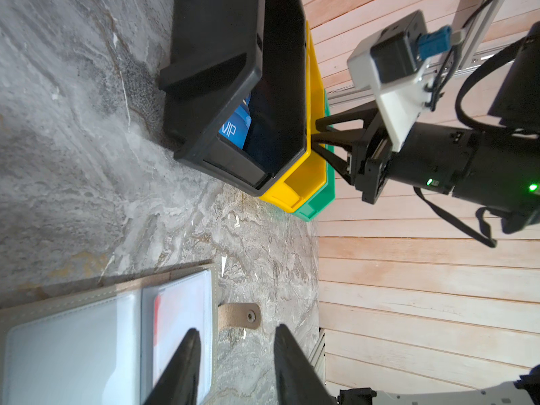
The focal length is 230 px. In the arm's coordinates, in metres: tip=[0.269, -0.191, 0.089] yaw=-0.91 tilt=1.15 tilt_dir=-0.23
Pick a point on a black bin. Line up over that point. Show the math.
Black bin: at (238, 55)
Spot straight below the gripper: (126, 316)
Offset right in the picture: about 0.011 m
Offset up in the picture: about 0.133 m
Picture right, in the arm's axes = (cos(yaw), sin(yaw)) = (cos(-0.91), sin(-0.91)) = (0.614, -0.790)
Picture up, in the arm's axes = (-sin(yaw), cos(yaw)) = (0.790, 0.614)
Move = offset right * picture right + offset up * picture up = 0.011 * (0.614, -0.790) + 0.133 * (0.790, 0.614) = (0.112, 0.073) m
New position = tip + move = (0.269, -0.191) + (0.112, 0.073) = (0.381, -0.118) m
Length of the move = sqrt(0.112^2 + 0.073^2) = 0.134 m
Lined up to begin with (within 0.02 m)? 0.134 >= 0.02, so no
